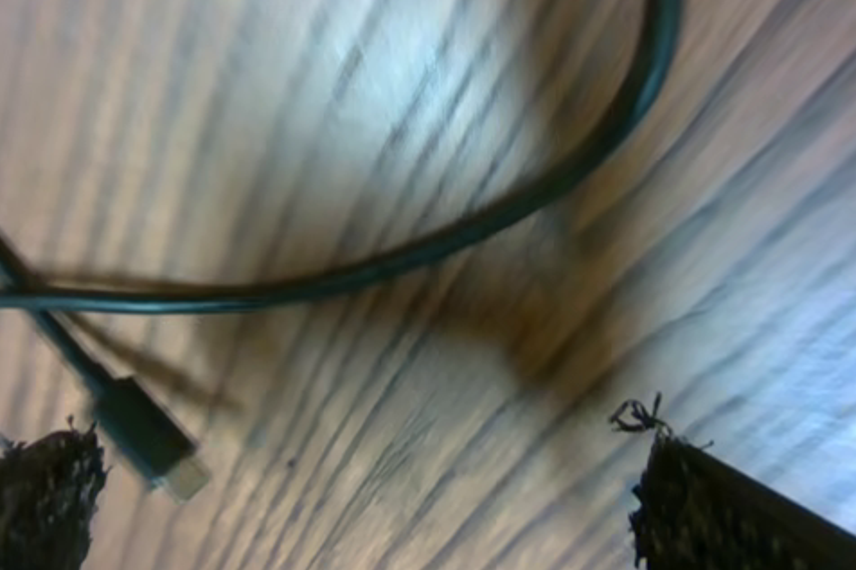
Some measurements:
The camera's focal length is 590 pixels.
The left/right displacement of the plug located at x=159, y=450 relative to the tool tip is 46mm left.
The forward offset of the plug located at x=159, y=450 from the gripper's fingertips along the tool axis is 21mm.
